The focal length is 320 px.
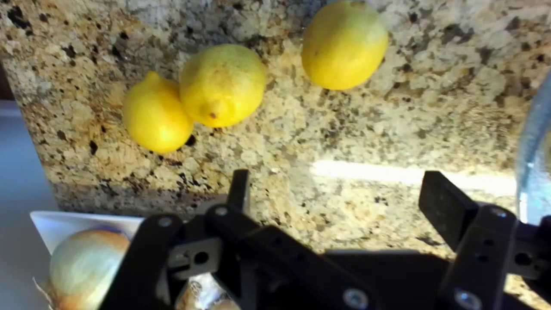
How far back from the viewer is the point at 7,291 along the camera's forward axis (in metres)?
0.622

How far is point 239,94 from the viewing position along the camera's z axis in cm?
22.6

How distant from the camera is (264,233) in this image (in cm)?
9.5

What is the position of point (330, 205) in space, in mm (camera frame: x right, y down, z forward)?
(56, 52, 332)

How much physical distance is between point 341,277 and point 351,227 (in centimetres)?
28.0

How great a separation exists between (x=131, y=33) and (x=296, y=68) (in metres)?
0.146

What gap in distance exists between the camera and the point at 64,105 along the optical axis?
0.319 meters

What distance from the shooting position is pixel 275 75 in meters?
0.273

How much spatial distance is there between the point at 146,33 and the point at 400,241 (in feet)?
1.062

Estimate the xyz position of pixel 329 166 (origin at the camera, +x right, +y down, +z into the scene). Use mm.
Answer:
(51, 10, 310)

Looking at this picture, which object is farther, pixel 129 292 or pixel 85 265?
pixel 85 265

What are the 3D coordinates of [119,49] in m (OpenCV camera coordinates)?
(-0.141, -0.095, 0.282)

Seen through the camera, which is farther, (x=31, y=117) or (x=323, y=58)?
(x=31, y=117)

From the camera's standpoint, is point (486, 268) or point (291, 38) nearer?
point (486, 268)

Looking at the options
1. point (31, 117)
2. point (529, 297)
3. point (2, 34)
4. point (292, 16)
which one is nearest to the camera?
point (292, 16)

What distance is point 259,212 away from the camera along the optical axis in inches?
13.85

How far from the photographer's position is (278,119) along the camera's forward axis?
0.963ft

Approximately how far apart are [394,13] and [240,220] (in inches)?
8.18

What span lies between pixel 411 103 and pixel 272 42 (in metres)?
0.128

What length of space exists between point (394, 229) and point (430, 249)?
0.159ft

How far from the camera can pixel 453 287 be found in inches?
2.86

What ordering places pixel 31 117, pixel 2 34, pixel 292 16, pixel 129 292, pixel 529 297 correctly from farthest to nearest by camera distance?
pixel 529 297, pixel 31 117, pixel 2 34, pixel 292 16, pixel 129 292

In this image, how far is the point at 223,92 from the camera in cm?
22.2
